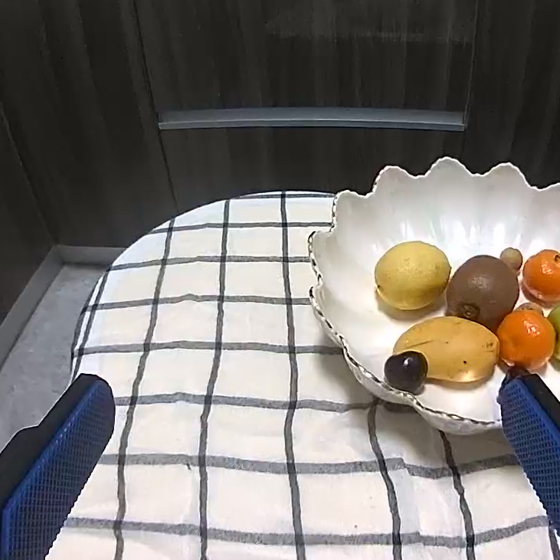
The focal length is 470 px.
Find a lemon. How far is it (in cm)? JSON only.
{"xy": [413, 271], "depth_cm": 35.2}
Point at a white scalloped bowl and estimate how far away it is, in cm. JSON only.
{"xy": [456, 209], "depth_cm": 44.7}
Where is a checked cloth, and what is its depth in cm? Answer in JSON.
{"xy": [273, 545], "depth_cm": 24.6}
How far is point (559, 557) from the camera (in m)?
0.218
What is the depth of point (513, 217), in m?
0.434
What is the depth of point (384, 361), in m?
0.338
